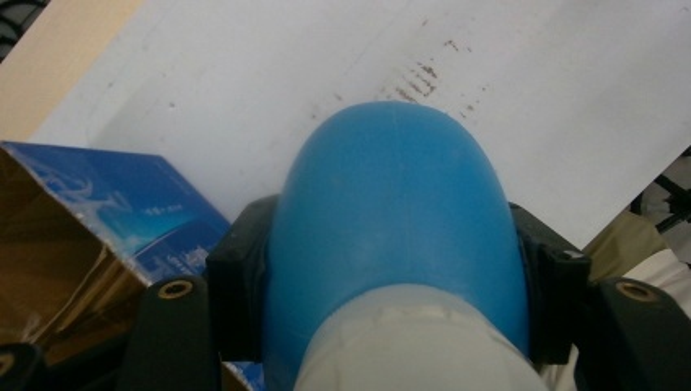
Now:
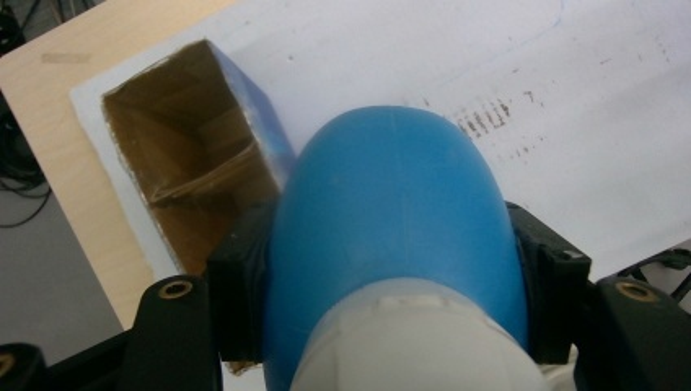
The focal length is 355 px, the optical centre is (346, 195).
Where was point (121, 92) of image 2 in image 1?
out of view
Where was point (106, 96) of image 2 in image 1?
out of view
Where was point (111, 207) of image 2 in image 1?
hidden
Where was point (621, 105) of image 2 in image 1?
[562, 15]
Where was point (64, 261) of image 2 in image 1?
hidden
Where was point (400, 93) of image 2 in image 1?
[305, 98]
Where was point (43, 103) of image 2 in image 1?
out of view
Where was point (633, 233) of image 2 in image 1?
[629, 157]
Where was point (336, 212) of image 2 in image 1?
moved
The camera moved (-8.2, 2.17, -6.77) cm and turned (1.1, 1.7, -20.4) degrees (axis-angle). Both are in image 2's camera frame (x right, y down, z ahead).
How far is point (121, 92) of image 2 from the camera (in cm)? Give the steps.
Match in image 1: out of view, so can't triangulate
Estimated depth ≈ 28.5 cm
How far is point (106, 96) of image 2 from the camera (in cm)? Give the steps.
Match in image 1: out of view, so can't triangulate
Estimated depth ≈ 27.9 cm
